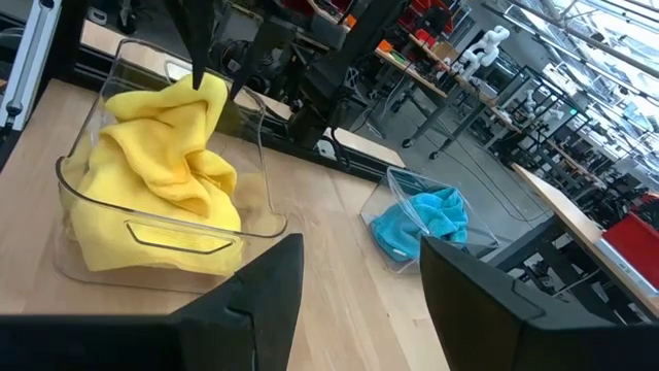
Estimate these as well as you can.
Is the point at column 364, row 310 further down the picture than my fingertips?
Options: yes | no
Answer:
yes
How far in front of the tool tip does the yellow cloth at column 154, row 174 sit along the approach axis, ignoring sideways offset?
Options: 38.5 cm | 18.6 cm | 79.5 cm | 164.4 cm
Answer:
18.6 cm
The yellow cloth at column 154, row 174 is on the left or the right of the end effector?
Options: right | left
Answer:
left
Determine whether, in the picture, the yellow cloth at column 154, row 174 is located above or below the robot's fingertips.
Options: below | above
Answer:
above
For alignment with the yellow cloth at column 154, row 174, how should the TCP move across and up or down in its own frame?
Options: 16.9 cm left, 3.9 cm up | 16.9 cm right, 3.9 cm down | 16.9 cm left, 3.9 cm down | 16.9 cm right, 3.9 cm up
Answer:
16.9 cm left, 3.9 cm down
